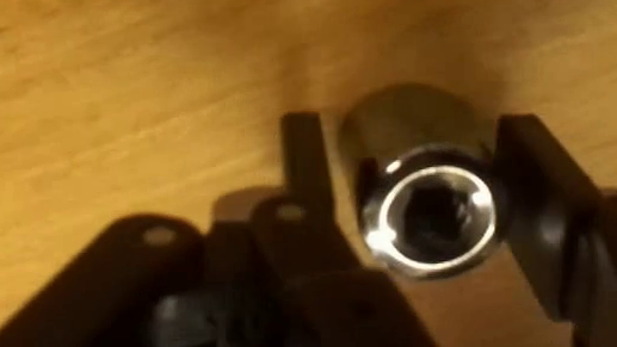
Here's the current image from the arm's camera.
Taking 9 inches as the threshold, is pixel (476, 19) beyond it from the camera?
No
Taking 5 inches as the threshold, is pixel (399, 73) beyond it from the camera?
Yes
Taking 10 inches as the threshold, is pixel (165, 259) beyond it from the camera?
No
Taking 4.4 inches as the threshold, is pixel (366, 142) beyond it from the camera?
Yes
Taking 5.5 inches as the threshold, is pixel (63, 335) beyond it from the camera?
No
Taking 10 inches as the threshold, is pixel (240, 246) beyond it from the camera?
No
